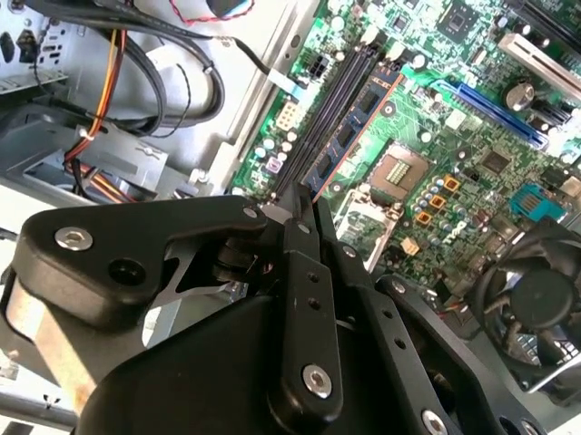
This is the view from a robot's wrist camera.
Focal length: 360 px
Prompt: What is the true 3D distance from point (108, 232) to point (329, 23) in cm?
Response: Approximately 22.8 centimeters

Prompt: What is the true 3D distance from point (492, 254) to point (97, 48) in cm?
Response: Approximately 37.8 centimeters

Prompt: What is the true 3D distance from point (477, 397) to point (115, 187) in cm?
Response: Approximately 28.7 centimeters

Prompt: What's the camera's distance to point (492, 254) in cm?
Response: Approximately 33.7 centimeters

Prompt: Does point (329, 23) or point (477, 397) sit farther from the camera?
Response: Point (329, 23)

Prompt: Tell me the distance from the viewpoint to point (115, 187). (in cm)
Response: Approximately 29.1 centimeters

